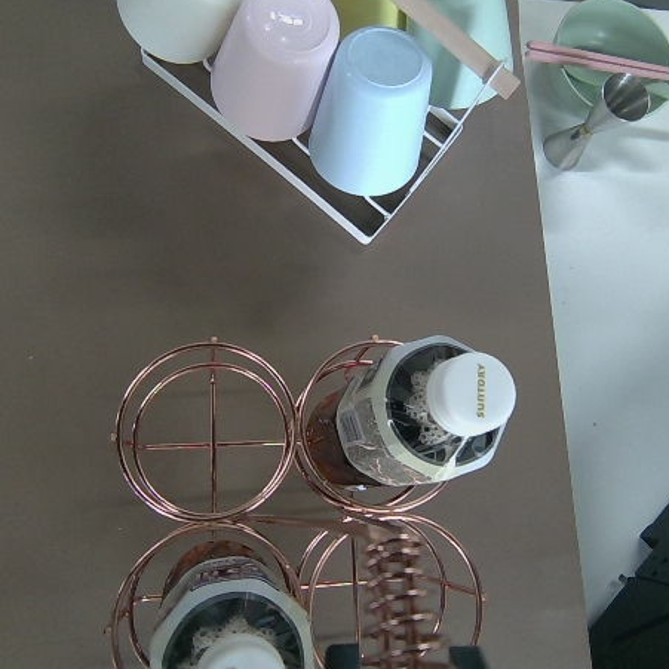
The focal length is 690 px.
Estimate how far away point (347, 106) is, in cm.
40.5
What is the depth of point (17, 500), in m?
0.454
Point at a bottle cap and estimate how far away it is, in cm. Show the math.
Pixel: (469, 390)
Edges: (429, 410), (512, 378)
Span in the image = sqrt((512 - 429)**2 + (410 - 378)**2) = 89 px
Real span ~ 3.7 cm
Distance = focal length * real span / span in the image = 690 * 3.7 / 89 = 28.7 cm
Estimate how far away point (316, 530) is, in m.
0.491
